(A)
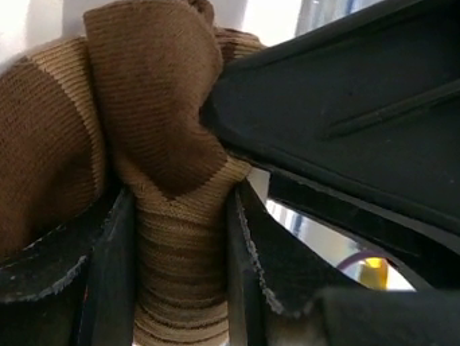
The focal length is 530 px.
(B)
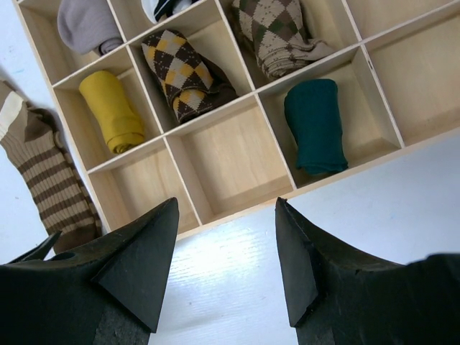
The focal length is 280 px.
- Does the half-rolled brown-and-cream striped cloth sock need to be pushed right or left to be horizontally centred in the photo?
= right
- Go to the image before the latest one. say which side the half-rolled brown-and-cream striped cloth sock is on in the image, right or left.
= left
